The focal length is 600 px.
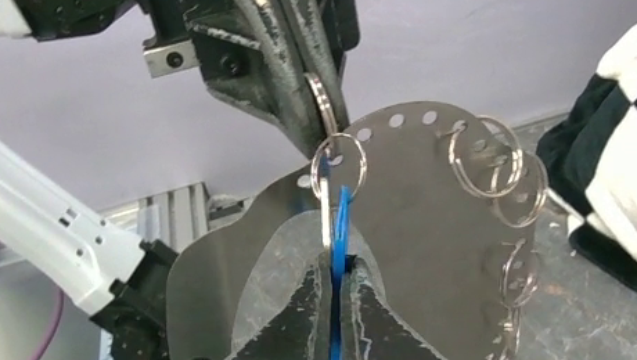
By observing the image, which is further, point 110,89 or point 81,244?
point 110,89

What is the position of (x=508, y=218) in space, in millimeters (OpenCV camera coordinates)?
(50, 10, 155)

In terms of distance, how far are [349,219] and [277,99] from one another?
43 millimetres

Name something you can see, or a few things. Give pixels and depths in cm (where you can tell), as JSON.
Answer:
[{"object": "keyring", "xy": [339, 165]}, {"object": "blue key", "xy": [337, 240], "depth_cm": 13.6}]

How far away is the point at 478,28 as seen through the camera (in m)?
0.800

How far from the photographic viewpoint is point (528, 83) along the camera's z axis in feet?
2.838

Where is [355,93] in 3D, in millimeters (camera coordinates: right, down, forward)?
(51, -117, 817)

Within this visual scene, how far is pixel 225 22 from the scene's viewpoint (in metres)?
0.197

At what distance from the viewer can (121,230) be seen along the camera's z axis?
504 mm

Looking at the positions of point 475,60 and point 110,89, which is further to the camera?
point 475,60

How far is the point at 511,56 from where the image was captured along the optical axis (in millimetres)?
833

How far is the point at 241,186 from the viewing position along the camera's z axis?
863mm

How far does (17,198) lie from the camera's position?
0.460 m

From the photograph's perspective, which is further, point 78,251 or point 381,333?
point 78,251

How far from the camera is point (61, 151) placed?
0.776 metres

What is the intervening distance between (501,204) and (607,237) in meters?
0.512

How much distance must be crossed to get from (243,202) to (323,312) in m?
0.733

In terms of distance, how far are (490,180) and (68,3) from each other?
9.34 inches
